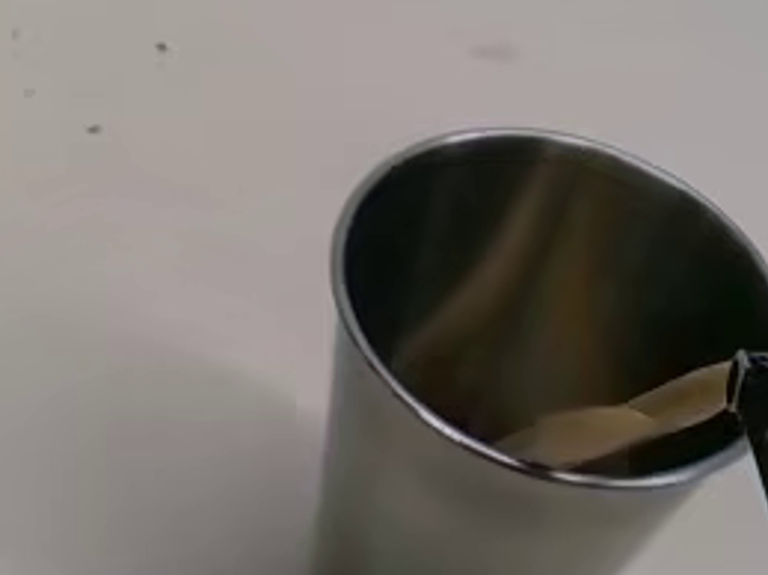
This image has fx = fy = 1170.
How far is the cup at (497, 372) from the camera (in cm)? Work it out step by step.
True size ≈ 8.7 cm
Opposite edges: (318, 560), (681, 181)
Size in the image = √((681 − 318)² + (560 − 181)²) = 525 px
Distance from the camera = focal length × true size / size in the image = 1170 × 8.7 / 525 = 19.4 cm
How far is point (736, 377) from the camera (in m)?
0.11
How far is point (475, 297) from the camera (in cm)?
19.6
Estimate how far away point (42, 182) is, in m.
0.28
